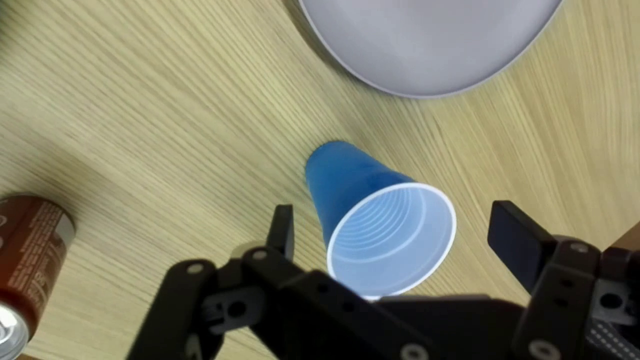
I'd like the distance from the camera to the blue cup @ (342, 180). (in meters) I'd say 0.255 meters.
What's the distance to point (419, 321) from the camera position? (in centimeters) It's 8.6 centimeters away.
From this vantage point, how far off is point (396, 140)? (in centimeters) Close to 34.7 centimeters.
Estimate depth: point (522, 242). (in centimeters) That's 13.3 centimeters.
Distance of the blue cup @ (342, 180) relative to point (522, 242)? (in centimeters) The distance is about 13.7 centimeters.
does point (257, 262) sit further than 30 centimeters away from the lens Nope
